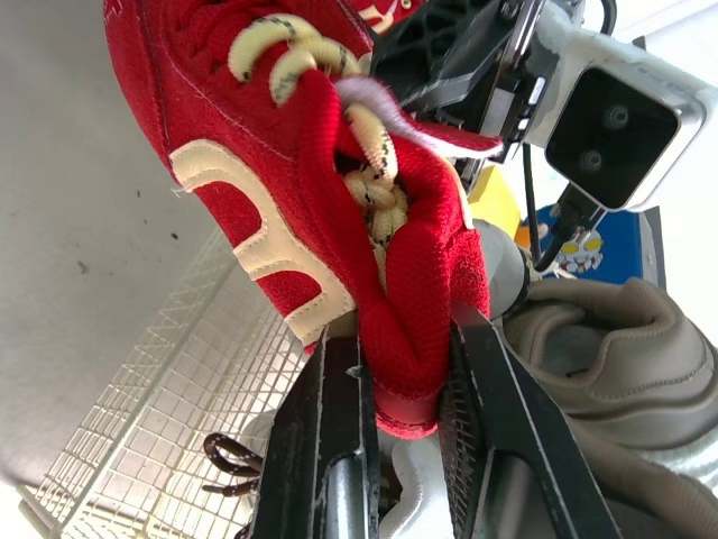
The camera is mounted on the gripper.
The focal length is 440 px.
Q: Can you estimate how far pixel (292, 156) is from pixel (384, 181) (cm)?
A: 1.9 cm
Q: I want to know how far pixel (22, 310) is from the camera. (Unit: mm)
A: 253 mm
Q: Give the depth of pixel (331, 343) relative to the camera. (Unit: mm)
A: 79 mm
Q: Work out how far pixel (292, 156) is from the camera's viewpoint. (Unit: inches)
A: 3.5 in
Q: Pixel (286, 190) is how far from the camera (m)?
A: 0.093 m
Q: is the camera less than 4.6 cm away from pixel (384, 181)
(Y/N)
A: N
